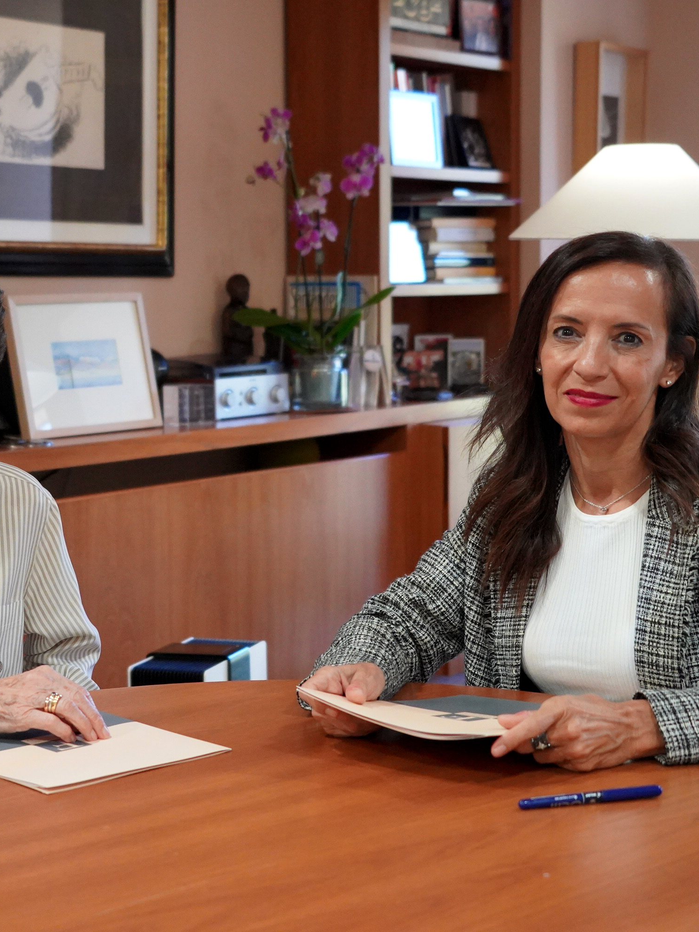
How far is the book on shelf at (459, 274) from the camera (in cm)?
423.4
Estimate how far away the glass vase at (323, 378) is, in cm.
359.0
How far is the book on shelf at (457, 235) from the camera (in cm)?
421.1
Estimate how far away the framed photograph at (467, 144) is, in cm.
430.3
